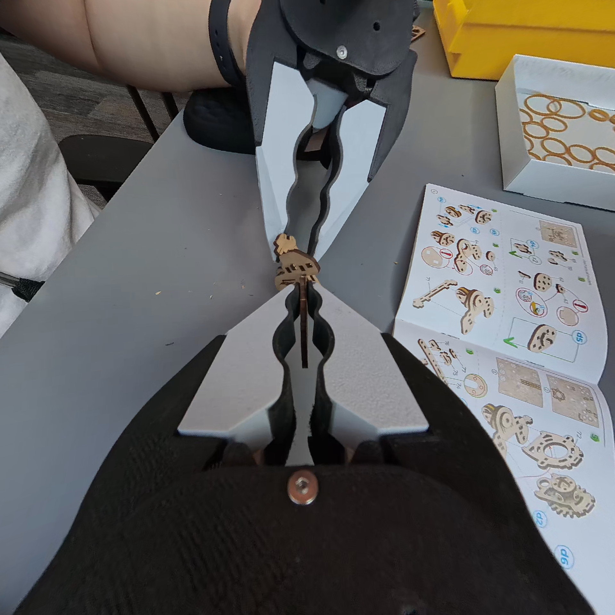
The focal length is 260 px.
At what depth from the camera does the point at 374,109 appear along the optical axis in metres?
0.149

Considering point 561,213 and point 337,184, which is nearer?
point 337,184

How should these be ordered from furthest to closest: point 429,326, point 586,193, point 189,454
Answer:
point 586,193
point 429,326
point 189,454

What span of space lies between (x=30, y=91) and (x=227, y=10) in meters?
2.219

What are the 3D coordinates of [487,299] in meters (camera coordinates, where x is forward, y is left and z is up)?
(0.192, -0.134, 0.006)

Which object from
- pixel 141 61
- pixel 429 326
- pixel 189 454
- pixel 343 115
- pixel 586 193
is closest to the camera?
pixel 189 454

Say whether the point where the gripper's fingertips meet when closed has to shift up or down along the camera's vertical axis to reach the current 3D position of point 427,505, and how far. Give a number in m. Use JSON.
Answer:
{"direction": "down", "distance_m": 0.050}

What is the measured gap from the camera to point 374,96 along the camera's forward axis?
14.7 cm

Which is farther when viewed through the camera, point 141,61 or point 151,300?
point 141,61

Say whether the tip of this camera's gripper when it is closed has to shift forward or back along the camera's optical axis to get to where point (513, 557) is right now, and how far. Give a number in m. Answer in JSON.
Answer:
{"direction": "back", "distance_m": 0.111}

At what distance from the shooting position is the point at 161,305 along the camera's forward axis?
7.67 inches

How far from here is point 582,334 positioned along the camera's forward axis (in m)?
0.182

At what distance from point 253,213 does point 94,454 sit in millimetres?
206

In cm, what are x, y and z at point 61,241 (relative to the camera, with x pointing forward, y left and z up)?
(22.1, 21.1, 5.7)

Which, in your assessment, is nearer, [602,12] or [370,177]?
[370,177]

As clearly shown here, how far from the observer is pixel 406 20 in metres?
0.138

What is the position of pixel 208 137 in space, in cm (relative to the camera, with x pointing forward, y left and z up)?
(26.0, 10.0, 17.1)

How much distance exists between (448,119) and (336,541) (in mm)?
393

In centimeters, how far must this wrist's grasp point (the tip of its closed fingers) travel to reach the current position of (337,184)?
6.4

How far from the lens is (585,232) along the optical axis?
234 millimetres

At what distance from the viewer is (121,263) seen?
0.208 meters

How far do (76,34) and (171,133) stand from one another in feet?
0.396

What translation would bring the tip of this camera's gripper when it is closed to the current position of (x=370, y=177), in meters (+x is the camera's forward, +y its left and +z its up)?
(0.005, -0.040, 0.066)

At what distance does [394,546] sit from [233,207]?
0.813ft

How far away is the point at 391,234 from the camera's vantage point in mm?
228

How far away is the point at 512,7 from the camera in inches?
10.56

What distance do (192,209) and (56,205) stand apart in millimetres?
112
